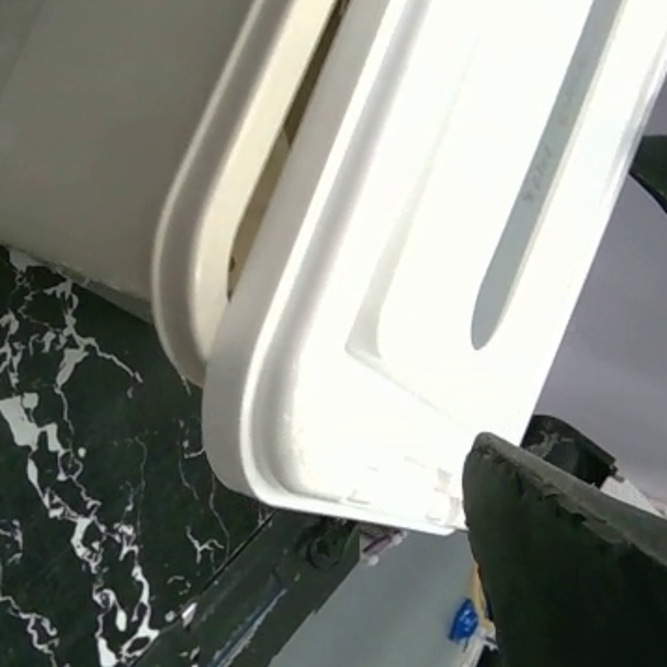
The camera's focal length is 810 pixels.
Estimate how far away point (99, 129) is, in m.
0.196
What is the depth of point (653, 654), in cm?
8.1
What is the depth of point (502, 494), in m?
0.125
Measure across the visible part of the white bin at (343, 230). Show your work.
Physical size ~ 23.5 cm
Edge pixels: (1, 0), (599, 236)
Apparent size = sqrt((599 - 1)**2 + (236 - 0)**2) = 643 px
